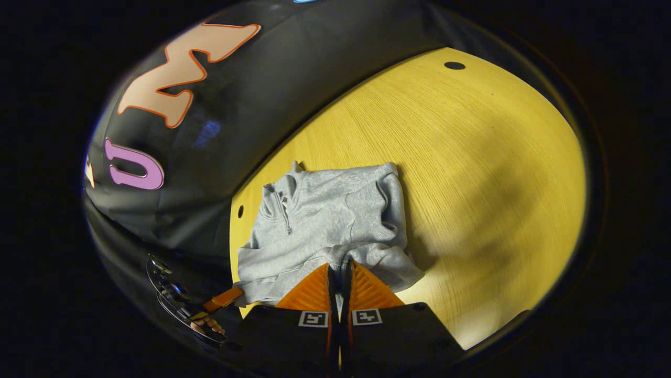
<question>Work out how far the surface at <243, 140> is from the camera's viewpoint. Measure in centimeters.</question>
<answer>Approximately 38.1 centimeters.</answer>
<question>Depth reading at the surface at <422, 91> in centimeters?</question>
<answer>Approximately 24.7 centimeters.</answer>
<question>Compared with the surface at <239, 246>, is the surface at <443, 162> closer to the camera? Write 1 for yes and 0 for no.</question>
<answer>1</answer>
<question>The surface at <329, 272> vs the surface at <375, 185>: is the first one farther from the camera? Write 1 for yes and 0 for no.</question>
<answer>0</answer>
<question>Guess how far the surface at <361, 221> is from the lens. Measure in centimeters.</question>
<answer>Approximately 20.2 centimeters.</answer>
